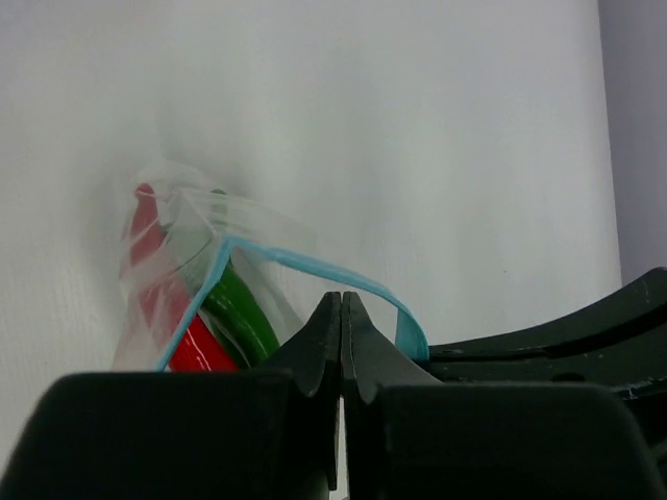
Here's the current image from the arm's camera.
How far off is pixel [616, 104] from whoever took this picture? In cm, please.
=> roughly 58.5 centimeters
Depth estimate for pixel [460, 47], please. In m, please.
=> roughly 0.431 meters
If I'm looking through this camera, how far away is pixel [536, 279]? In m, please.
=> roughly 0.481 meters
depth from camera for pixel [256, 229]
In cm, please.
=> roughly 31.8 centimeters
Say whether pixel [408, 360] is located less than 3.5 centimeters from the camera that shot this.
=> nope
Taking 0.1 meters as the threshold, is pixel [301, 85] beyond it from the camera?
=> yep
